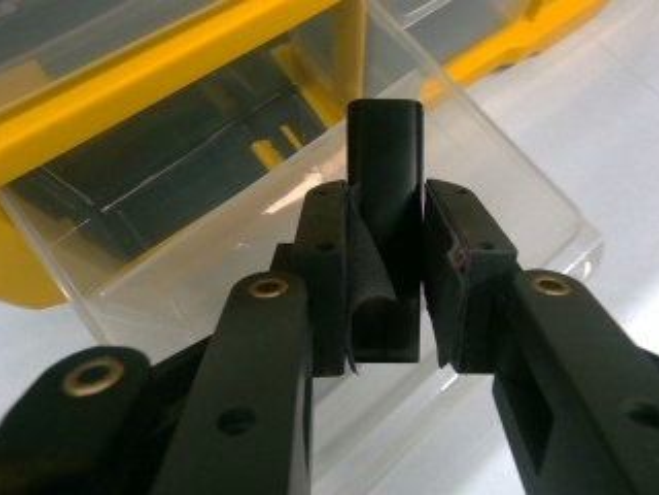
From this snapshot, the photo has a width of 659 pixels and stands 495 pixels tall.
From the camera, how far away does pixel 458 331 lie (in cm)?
8.3

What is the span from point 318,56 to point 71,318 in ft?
0.54

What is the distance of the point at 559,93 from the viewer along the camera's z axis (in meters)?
0.25

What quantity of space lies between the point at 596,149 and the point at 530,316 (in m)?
0.22

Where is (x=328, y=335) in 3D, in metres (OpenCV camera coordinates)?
(0.000, 0.016, 0.084)

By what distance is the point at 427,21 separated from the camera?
0.602 ft

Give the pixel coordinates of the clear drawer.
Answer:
[501, 194]

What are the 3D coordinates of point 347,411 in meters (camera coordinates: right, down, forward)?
(0.008, 0.073, 0.200)

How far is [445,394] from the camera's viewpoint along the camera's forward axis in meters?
0.20

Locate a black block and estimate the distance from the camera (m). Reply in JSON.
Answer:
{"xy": [386, 176], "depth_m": 0.100}

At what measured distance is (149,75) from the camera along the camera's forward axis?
110mm

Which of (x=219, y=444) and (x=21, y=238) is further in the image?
(x=21, y=238)

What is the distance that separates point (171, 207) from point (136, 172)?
0.02 metres

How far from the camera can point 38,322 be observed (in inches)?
8.44

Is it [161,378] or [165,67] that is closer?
[161,378]

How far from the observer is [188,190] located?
0.711ft

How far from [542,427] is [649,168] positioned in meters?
0.23

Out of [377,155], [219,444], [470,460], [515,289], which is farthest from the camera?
[470,460]

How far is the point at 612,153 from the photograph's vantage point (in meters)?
0.24
